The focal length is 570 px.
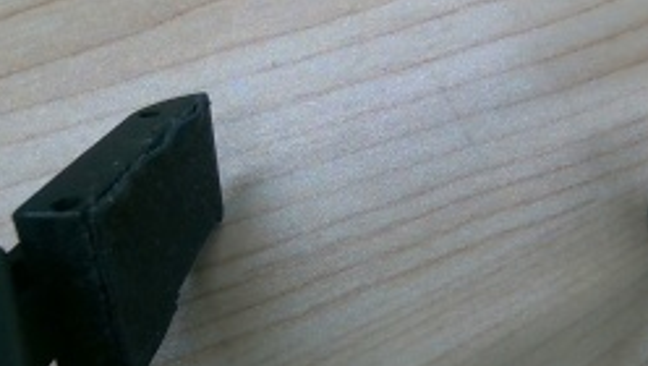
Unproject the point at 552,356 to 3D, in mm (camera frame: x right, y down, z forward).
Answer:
(37, 28, 90)

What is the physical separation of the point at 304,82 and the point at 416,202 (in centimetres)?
3.3

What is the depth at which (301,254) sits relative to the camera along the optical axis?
10.0 centimetres

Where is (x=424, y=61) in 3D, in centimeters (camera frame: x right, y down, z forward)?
(2.0, -2.4, 11.1)

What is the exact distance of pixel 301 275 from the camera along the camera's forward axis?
9.9cm

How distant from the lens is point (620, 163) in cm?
9.9

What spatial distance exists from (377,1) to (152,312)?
0.076 m

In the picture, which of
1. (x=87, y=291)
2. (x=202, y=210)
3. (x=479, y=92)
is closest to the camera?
(x=87, y=291)

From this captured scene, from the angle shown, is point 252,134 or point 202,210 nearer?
point 202,210

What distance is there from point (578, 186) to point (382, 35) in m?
0.049

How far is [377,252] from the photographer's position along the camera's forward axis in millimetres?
99

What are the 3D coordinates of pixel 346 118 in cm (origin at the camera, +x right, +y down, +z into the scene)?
(0.5, -1.2, 10.8)

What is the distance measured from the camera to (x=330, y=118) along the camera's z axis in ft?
0.357

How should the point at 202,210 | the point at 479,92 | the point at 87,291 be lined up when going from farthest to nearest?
the point at 479,92 > the point at 202,210 > the point at 87,291

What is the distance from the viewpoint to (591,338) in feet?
0.295

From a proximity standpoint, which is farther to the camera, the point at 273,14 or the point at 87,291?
the point at 273,14

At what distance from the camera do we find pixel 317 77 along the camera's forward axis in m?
0.112

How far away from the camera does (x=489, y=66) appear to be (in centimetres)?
10.9

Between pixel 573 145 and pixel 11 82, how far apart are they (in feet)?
0.360

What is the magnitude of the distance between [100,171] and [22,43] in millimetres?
70

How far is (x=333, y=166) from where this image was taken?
10.6 cm

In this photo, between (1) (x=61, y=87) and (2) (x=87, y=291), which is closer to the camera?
(2) (x=87, y=291)
